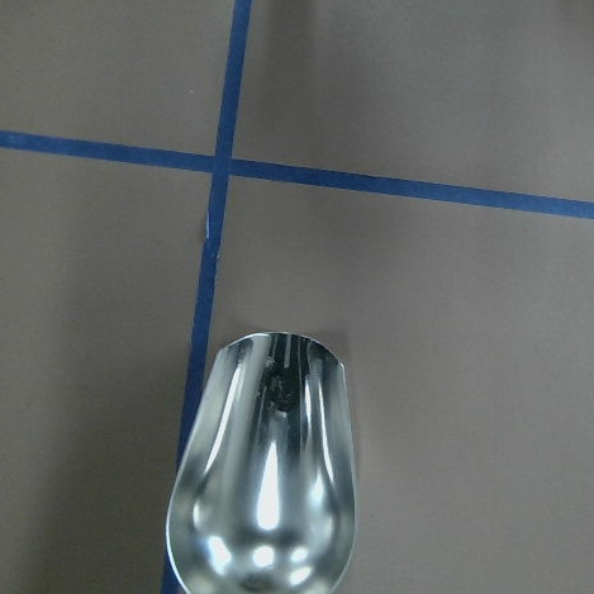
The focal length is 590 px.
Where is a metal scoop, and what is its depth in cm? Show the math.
Location: (261, 514)
Edge pixels: (181, 463), (353, 463)
Size in the image = 353 - 181 = 172 px
True size ≈ 9.2 cm
Distance = focal length · true size / size in the image = 590 · 9.2 / 172 = 31.6 cm
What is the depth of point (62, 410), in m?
0.337
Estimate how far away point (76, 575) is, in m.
0.333
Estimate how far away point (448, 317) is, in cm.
34.8
